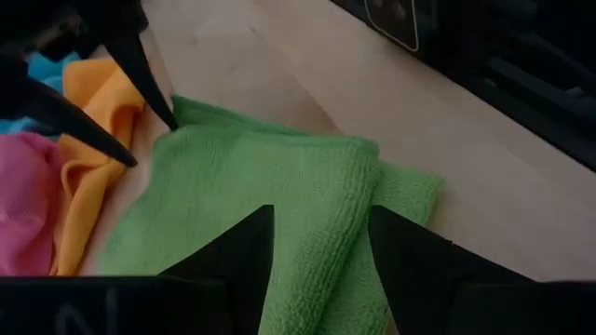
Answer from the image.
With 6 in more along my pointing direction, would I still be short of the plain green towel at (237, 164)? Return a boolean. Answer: False
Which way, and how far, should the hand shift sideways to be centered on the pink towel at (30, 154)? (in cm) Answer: 25.4 cm to the left, approximately.
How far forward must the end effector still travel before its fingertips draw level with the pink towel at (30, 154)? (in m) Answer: Around 0.159 m forward.
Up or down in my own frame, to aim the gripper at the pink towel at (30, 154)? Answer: Shift down.
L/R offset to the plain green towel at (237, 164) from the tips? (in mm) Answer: Around 49 mm to the left.
